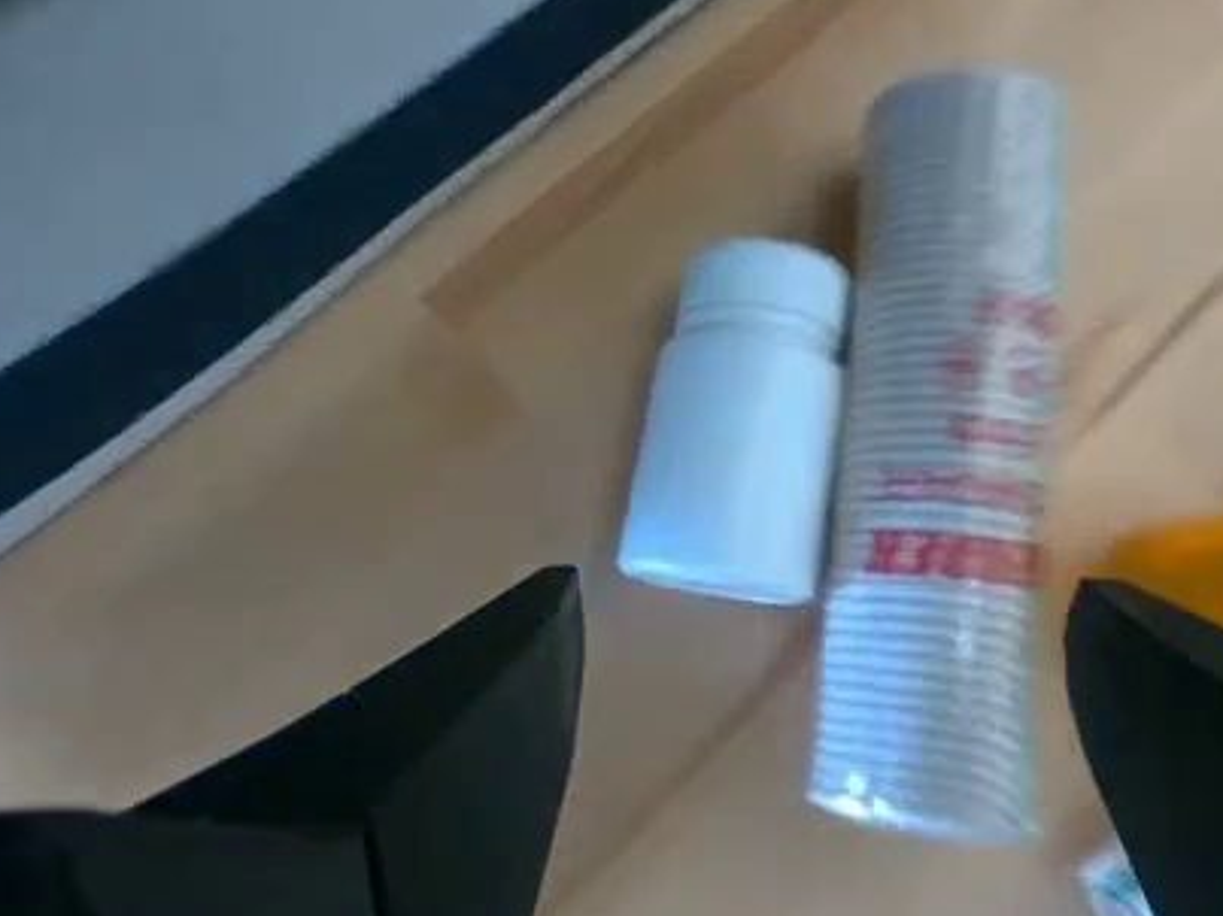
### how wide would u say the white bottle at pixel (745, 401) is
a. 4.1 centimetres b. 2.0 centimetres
a

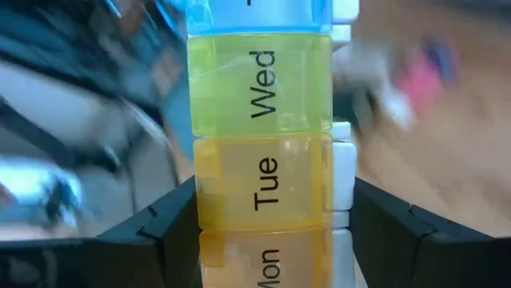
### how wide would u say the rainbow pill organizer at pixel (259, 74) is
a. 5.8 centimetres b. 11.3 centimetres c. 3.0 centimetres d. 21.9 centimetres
c

